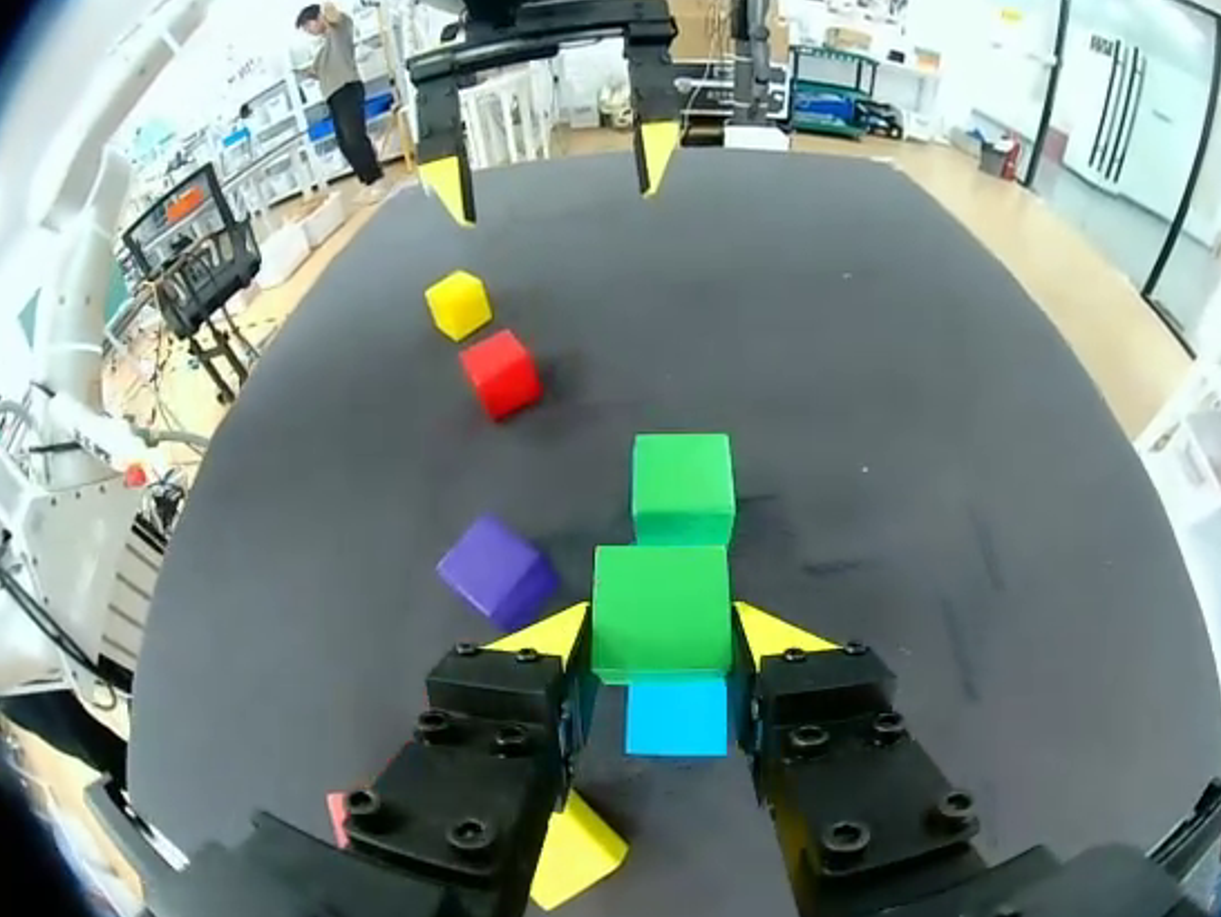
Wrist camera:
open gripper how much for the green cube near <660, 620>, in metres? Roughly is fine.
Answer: It's about 0.03 metres across.
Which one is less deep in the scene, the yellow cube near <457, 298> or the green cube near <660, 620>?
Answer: Closer: the green cube
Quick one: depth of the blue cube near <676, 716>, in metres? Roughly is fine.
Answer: About 0.12 metres.
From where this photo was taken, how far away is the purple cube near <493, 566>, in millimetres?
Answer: Estimated at 154 millimetres.
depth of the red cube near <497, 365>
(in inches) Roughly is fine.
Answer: Close to 9 inches.
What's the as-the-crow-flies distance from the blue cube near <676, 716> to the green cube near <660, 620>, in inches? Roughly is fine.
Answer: They're about 2 inches apart.
